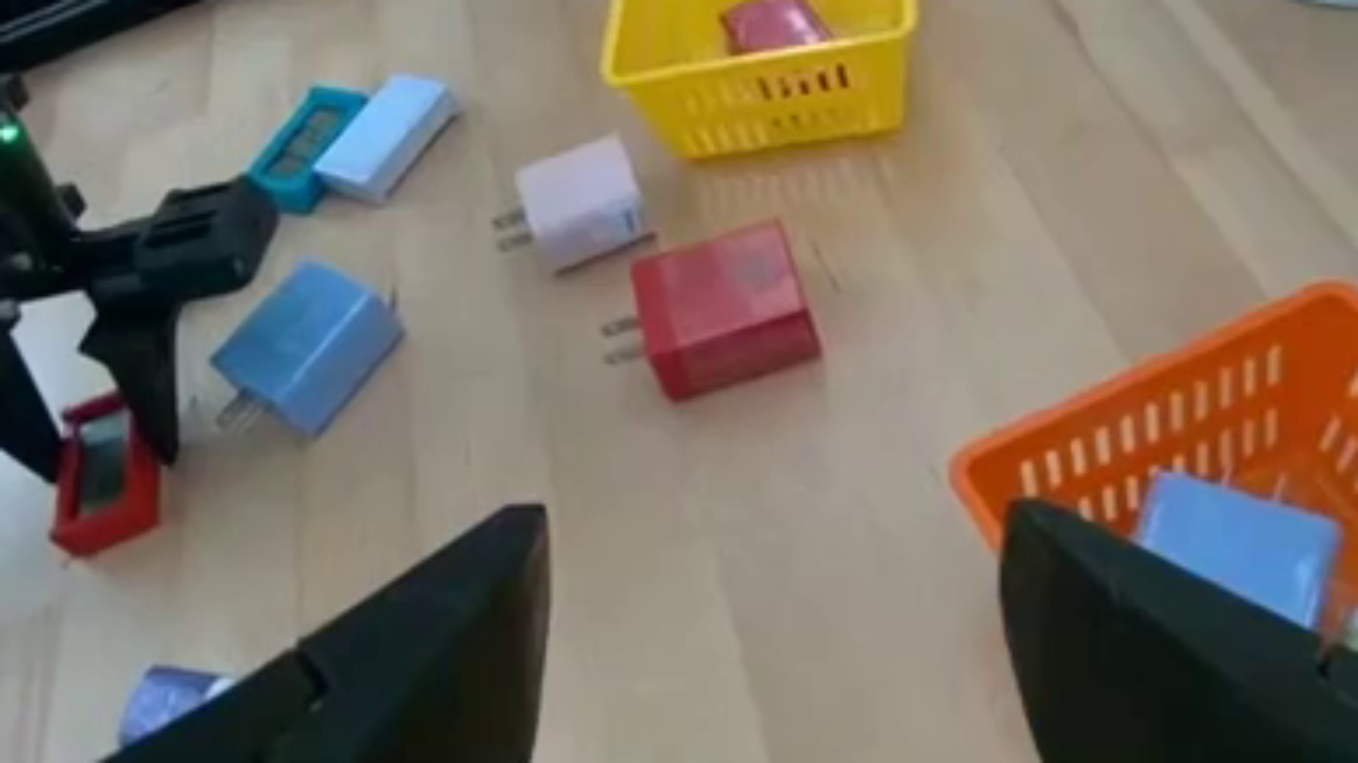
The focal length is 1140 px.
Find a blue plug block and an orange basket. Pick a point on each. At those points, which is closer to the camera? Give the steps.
Blue plug block: pixel (309, 348), depth ~ 41.3 cm
Orange basket: pixel (1303, 407), depth ~ 30.3 cm
Comparison: 30.3 < 41.3
Closer: orange basket
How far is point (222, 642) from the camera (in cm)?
38.1
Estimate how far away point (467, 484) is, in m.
0.391
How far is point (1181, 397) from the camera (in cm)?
29.0
